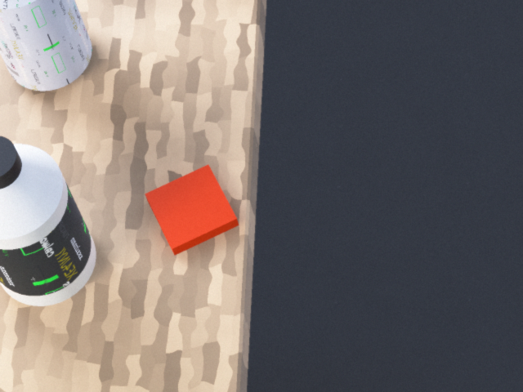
Determine whether the point at column 63, row 196 or the point at column 261, row 238 is closer to the camera.
Answer: the point at column 63, row 196
Which is farther away in this picture, the point at column 353, row 80 or the point at column 51, row 22?
Answer: the point at column 353, row 80
At what distance from the camera does the point at column 173, row 190 appear?
Answer: 115.0 centimeters
Report the depth value at the tile at column 191, row 209.
Answer: 114.1 centimeters
what depth is the point at column 68, row 18 at
Answer: 116.2 centimeters
